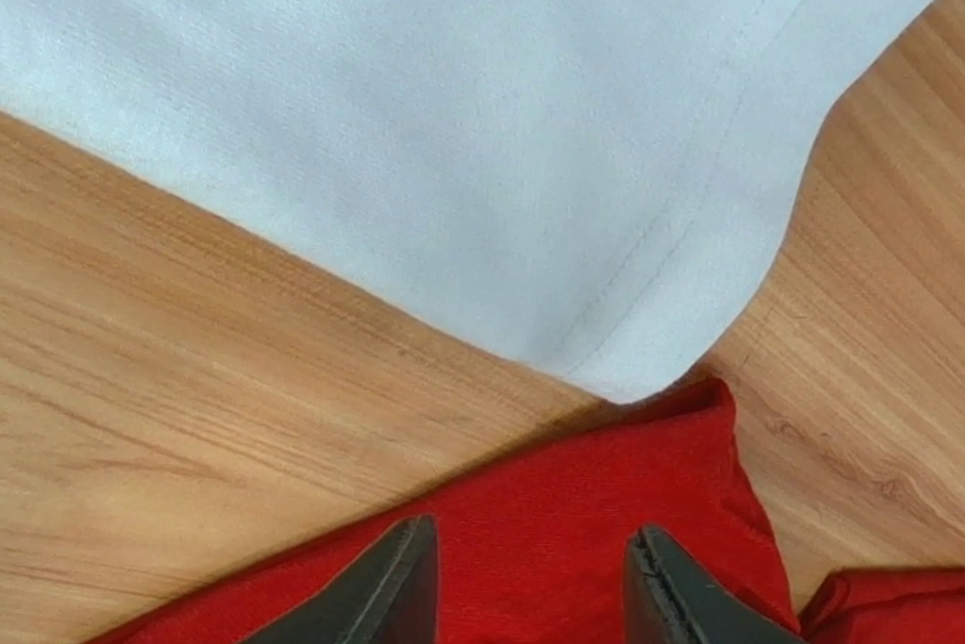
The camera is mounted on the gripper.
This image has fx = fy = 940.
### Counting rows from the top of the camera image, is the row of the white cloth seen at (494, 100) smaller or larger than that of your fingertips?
smaller

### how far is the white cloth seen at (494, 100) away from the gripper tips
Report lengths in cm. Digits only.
6.8

